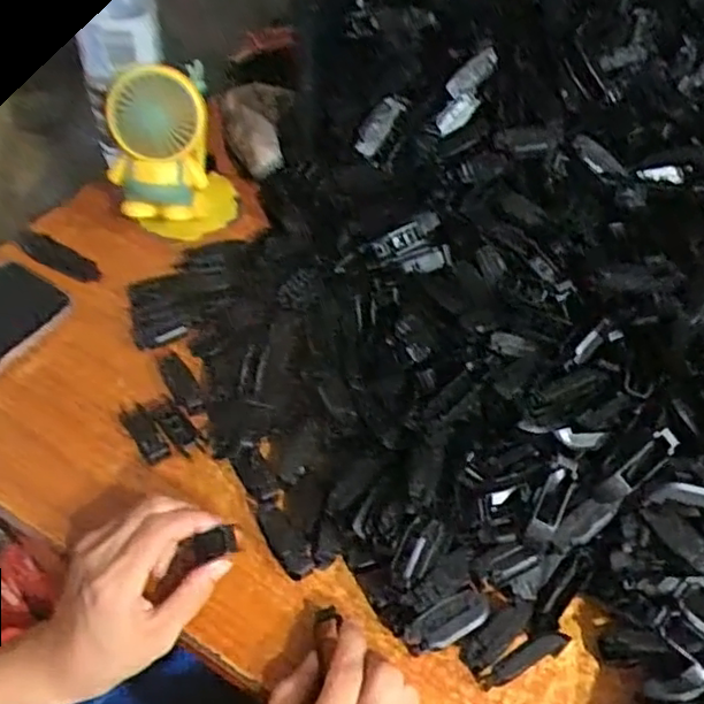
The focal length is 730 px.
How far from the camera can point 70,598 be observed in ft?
1.274

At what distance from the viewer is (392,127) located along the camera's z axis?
53.9cm

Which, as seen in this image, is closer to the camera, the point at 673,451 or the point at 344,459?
the point at 673,451

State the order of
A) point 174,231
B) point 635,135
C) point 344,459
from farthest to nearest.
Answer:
point 174,231 > point 635,135 > point 344,459

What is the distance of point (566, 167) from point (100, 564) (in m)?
0.400

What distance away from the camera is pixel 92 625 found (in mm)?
390

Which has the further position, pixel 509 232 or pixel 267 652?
pixel 509 232

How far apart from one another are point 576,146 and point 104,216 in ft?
1.300

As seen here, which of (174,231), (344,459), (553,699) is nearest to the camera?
(553,699)

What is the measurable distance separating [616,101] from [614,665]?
1.296 ft

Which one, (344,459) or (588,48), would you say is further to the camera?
(588,48)

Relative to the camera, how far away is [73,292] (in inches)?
22.44

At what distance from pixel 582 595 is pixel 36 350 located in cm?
40.5

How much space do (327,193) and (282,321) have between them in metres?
0.128

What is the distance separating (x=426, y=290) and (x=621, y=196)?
5.91 inches

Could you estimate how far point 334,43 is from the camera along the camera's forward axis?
624 millimetres

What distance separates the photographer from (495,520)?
0.427 m

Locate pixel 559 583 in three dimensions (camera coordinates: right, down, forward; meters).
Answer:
(0.122, 0.136, 0.428)

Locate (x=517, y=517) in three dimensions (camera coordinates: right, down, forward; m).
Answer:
(0.098, 0.098, 0.432)

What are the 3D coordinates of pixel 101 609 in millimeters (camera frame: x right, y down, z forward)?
(-133, 137, 389)

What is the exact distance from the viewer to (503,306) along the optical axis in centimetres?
47.5

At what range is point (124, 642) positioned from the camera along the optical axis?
0.394 meters

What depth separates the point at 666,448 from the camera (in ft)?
1.382
